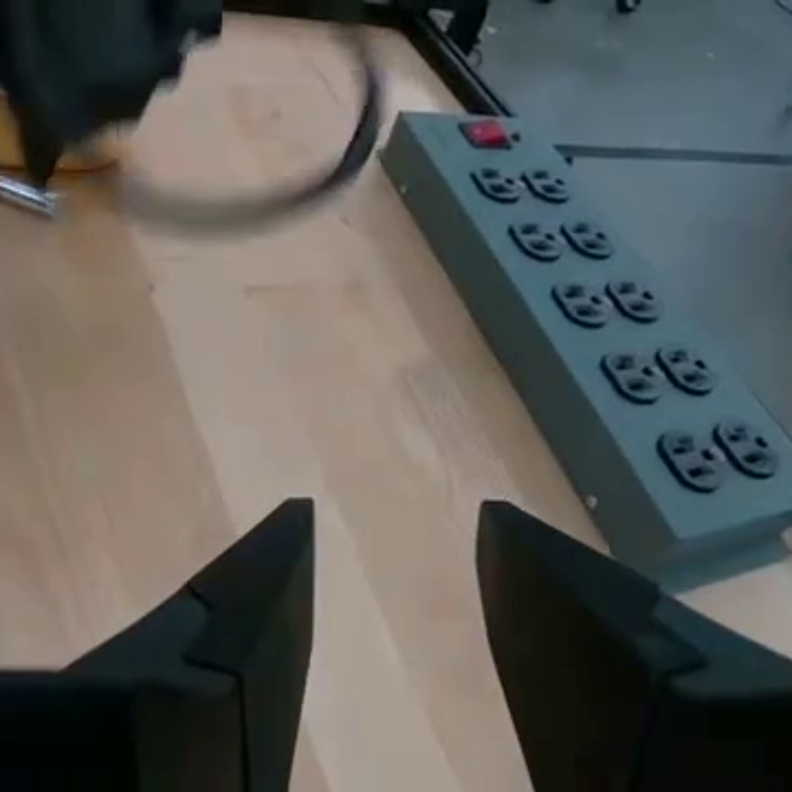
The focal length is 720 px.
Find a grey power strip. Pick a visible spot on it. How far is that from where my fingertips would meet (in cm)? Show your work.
Where the fingertips would meet: pixel (401, 522), depth: about 10.9 cm
Grey power strip: pixel (691, 474), depth: about 32.5 cm
Forward = object depth - fingertip depth = 32.5 - 10.9 = 21.6 cm
Right of the fingertips: about 15.3 cm
Down from the fingertips: about 1.5 cm
Distance = sqrt(forward^2 + right^2 + down^2) = sqrt(21.6^2 + 15.3^2 + 1.5^2) = 26.5 cm
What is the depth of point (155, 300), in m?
0.353
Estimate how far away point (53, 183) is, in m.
0.383
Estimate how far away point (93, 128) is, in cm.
23.8
